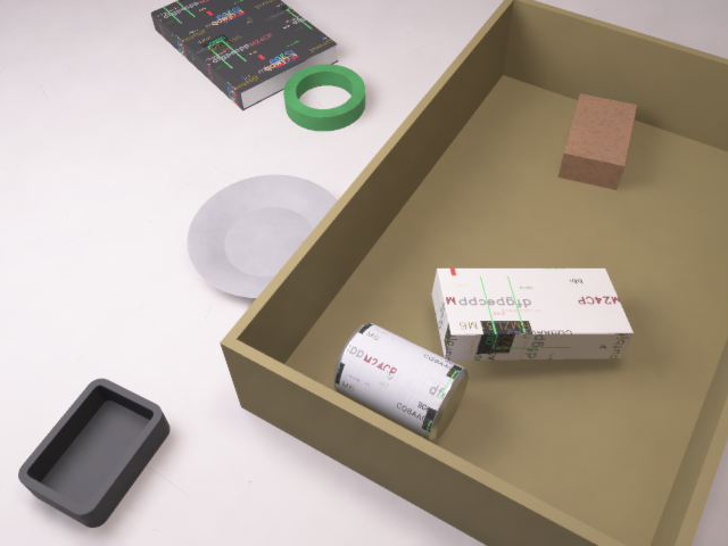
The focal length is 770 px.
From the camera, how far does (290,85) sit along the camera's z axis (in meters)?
1.018

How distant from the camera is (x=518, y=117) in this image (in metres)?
1.000

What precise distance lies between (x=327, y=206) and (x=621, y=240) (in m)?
0.340

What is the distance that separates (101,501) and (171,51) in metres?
0.679

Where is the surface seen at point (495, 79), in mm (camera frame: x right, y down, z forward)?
(177, -261, 1028)

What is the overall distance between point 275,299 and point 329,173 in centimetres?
29.1

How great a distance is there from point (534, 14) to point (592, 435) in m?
0.532

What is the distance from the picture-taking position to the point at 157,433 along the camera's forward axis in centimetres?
72.2

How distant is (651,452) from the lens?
28.17 inches

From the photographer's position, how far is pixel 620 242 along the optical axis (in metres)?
0.868

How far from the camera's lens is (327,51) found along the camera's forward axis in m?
1.061

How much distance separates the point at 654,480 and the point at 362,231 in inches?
14.87

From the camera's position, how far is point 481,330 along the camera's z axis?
2.330 ft

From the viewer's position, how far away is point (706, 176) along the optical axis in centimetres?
92.7

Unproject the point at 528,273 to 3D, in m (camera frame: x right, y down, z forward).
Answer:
(0.166, 0.001, 0.771)

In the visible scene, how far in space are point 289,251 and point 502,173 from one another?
28.1cm

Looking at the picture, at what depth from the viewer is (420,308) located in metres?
0.821

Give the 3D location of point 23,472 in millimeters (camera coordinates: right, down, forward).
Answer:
(-305, 178, 688)
